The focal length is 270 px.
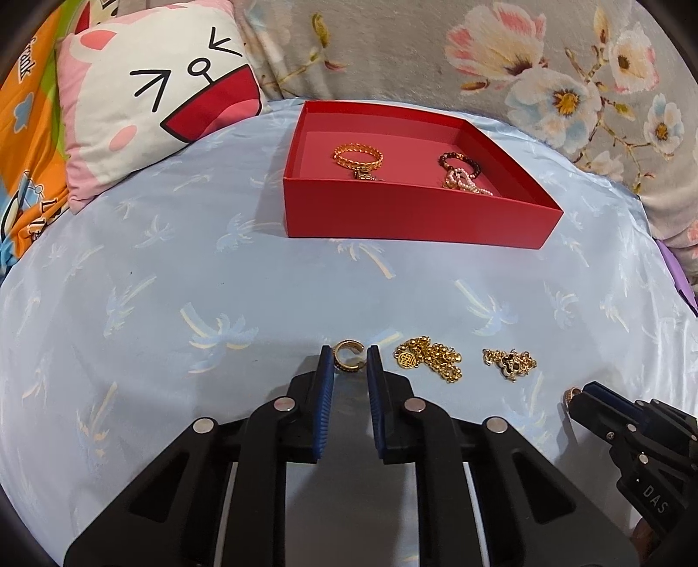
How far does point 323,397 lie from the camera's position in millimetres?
84

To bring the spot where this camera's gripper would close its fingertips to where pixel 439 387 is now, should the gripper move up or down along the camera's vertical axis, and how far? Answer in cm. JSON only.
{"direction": "down", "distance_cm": 1.9}

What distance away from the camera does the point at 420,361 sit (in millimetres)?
135

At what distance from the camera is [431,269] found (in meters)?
0.182

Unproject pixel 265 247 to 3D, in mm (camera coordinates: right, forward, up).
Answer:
(-58, 181, 25)

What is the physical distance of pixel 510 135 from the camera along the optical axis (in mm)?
378

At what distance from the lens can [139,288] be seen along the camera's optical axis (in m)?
0.145

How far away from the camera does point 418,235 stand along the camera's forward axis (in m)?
0.197

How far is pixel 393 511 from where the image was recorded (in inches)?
3.30

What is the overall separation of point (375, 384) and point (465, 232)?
15.4 centimetres

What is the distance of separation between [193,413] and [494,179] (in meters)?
0.370

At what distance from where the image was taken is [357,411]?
11.6 cm

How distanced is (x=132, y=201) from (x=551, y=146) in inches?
28.77

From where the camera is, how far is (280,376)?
12.3 cm

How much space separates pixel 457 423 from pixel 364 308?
0.304ft

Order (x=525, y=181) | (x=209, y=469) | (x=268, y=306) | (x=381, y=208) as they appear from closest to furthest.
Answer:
(x=209, y=469) < (x=268, y=306) < (x=381, y=208) < (x=525, y=181)

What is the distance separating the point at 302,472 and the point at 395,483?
0.133ft

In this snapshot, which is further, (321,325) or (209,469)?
(321,325)

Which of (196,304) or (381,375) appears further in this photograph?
(196,304)

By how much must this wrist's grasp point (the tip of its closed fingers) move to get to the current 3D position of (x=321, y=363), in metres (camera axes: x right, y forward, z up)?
(-0.011, -0.026, 0.003)

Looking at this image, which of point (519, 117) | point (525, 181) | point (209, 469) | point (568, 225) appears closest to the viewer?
point (209, 469)

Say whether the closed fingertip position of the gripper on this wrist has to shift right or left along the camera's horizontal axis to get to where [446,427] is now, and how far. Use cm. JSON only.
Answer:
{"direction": "right", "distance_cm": 2.9}

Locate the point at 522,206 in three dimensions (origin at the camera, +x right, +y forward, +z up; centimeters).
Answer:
(13.9, 17.6, 6.2)

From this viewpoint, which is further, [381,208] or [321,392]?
[381,208]

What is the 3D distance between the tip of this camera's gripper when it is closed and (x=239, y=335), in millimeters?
60

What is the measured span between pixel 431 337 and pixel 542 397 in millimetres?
84

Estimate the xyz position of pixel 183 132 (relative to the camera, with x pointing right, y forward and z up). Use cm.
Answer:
(-23.0, 27.8, 21.1)
